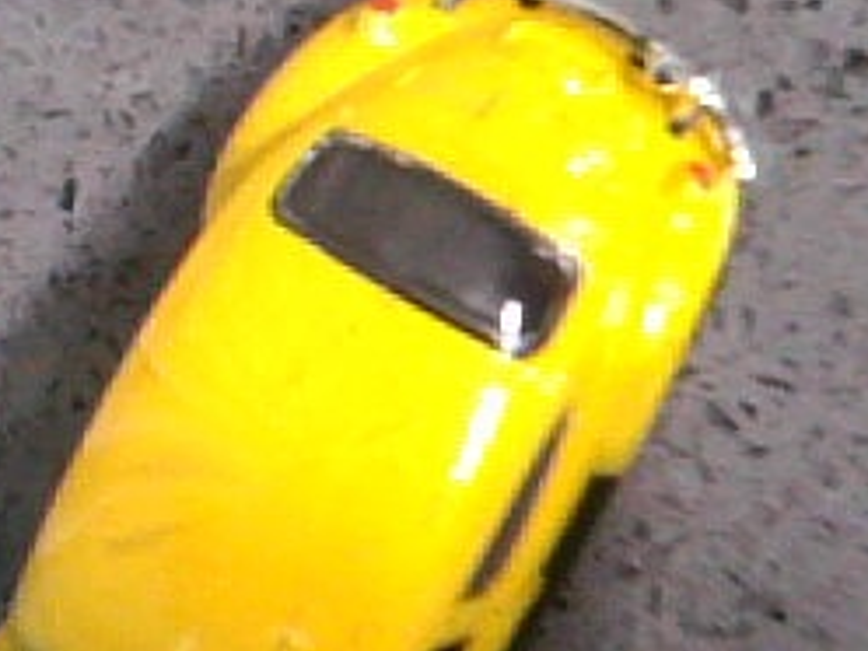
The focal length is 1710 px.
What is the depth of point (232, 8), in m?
0.180
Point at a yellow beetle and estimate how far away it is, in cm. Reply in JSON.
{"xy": [428, 316], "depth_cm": 14.2}
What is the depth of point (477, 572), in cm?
14.4
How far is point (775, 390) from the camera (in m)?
0.169
